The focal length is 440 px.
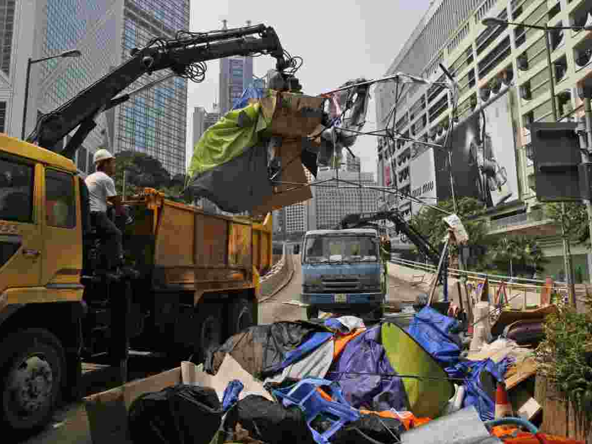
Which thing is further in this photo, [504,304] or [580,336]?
[504,304]

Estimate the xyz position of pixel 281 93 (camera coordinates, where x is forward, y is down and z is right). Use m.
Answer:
(6.27, -1.83, -0.21)

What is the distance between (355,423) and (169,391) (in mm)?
1475

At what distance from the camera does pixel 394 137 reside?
856 cm

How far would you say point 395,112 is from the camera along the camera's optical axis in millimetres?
8535

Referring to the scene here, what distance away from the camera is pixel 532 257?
33.0 meters

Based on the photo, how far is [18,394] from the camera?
385 centimetres

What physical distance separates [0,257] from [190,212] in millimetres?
3209

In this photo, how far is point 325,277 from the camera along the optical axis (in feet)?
36.4

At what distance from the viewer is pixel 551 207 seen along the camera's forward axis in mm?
13138

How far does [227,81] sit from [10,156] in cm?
1334

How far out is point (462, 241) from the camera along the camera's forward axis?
1026cm

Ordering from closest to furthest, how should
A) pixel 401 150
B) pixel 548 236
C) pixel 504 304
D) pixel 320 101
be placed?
pixel 320 101 → pixel 504 304 → pixel 548 236 → pixel 401 150

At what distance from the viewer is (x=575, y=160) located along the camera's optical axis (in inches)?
212

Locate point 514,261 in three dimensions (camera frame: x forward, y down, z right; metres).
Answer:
(33.16, 2.96, 16.42)

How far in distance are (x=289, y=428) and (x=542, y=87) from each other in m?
47.9

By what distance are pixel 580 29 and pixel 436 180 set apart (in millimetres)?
56623

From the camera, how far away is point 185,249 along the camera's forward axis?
6636mm

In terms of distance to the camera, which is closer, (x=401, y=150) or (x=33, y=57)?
(x=33, y=57)

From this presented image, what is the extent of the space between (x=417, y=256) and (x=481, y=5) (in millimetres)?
34024

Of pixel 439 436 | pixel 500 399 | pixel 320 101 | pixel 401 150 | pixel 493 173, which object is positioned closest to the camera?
pixel 439 436

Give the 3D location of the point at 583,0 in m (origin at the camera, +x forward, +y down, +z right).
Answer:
(35.57, -17.83, 23.14)

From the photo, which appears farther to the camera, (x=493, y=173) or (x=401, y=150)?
(x=401, y=150)
